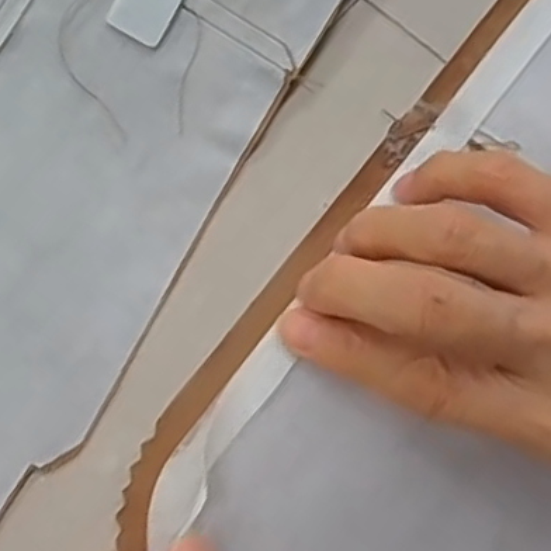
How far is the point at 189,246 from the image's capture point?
25.8cm

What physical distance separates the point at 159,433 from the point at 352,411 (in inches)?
2.31

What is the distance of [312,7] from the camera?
26.4 centimetres

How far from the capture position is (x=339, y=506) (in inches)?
10.04

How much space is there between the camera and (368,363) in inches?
9.45

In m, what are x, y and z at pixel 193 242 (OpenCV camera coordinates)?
(-0.027, -0.011, 0.259)

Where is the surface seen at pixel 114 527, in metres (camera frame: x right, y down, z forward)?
(-0.048, 0.073, 0.243)

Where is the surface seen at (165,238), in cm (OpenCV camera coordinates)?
(-3.5, -1.2, 25.6)

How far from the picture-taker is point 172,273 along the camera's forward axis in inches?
10.09

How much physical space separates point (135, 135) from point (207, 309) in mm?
60

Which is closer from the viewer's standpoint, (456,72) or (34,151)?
(34,151)

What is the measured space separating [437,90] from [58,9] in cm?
12.9

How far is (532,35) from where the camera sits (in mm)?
282

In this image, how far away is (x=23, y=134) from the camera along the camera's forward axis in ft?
0.796

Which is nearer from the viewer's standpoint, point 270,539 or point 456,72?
point 270,539

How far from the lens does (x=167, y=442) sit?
0.818 ft

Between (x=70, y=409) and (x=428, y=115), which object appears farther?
(x=428, y=115)

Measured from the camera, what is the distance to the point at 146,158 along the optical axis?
0.256 m

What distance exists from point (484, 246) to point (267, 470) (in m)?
0.093

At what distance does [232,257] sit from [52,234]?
0.188 ft

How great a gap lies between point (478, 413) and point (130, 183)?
0.121 meters
